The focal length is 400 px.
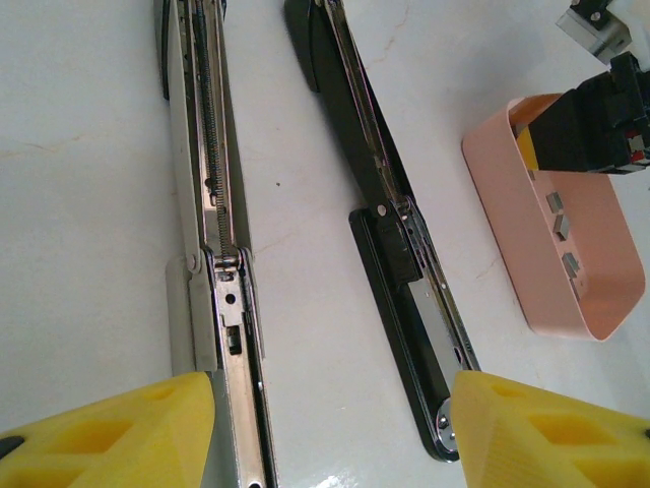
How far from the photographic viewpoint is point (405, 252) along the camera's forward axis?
0.211m

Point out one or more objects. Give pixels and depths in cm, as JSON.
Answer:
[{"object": "silver stapler", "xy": [208, 203], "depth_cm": 15.9}, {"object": "black stapler", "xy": [391, 234], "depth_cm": 21.3}, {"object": "staples", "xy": [556, 203], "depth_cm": 36.4}]

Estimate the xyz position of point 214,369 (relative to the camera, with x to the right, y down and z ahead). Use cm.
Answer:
(-4.0, 4.5, 14.3)

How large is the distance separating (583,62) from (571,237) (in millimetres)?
271

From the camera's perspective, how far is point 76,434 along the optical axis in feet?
0.223

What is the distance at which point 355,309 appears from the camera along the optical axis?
0.708ft

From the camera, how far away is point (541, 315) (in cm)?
28.7

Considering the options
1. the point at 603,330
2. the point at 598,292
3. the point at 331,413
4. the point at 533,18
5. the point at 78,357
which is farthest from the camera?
the point at 533,18

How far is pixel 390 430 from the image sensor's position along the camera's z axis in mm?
211

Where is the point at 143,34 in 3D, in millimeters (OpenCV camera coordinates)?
(-85, -98, 185)

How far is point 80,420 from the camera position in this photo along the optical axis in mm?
70

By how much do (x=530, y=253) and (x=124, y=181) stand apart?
0.846 ft

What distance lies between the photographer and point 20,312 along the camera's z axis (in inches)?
5.40

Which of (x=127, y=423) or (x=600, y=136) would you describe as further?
(x=600, y=136)

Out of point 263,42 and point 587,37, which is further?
point 587,37

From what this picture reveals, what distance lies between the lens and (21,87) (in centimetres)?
15.3

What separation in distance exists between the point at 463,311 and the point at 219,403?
7.00 inches

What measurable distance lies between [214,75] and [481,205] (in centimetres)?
21.7
